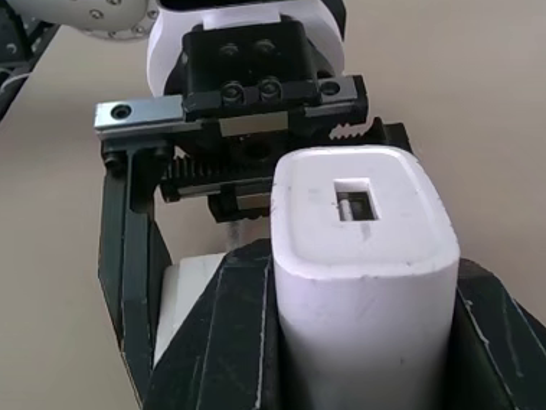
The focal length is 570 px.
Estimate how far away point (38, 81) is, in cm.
35.5
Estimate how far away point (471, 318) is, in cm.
6.9
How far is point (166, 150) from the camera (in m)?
0.154
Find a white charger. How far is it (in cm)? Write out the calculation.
Position in the image: (360, 230)
Opposite edges: (285, 340), (447, 340)
Span in the image = 447 - 285 = 162 px
Real span ≈ 2.0 cm
Depth = focal length × real span / span in the image = 570 × 2.0 / 162 = 7.0 cm
